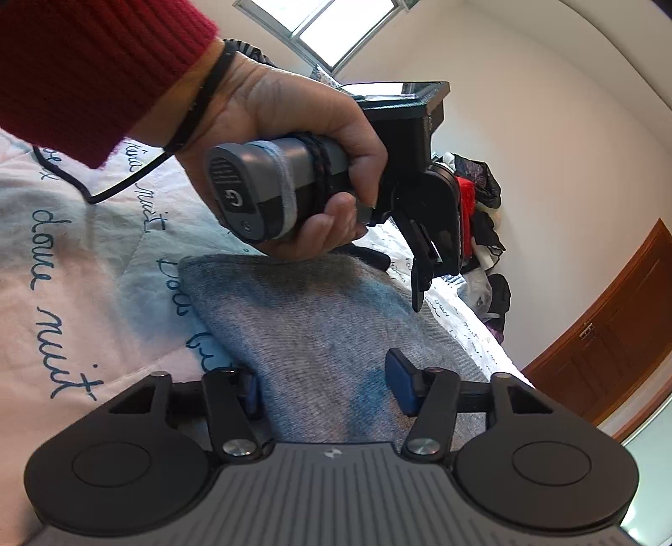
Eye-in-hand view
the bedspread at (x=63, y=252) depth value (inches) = 4
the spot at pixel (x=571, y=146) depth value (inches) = 72
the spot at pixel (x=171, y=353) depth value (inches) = 4
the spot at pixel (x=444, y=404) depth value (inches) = 3
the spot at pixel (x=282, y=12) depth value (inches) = 60
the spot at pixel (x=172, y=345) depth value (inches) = 4
